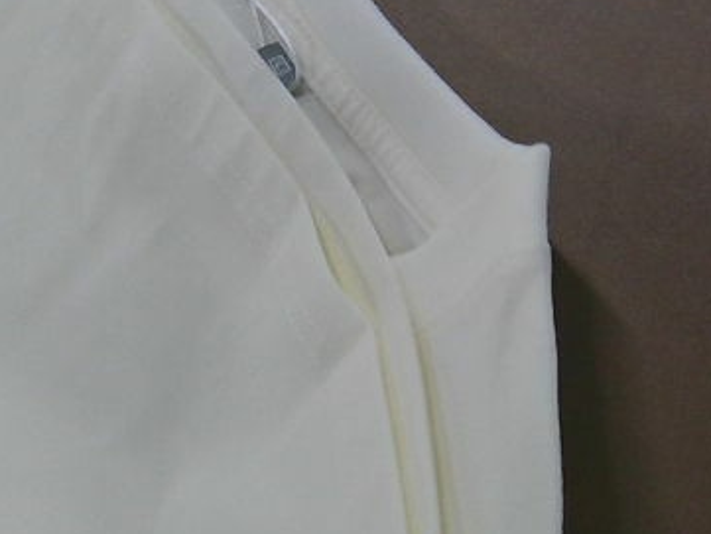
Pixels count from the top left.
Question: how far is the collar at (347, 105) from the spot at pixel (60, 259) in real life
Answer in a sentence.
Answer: A straight line from the spot at pixel (60, 259) to the collar at (347, 105) would be 100 mm long.

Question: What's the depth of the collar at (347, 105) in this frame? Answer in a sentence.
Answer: The distance between the camera and the collar at (347, 105) comes out to 247 mm.

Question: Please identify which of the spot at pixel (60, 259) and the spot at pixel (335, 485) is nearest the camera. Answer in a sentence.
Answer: Between the spot at pixel (60, 259) and the spot at pixel (335, 485), the one closer to the camera is the spot at pixel (335, 485).

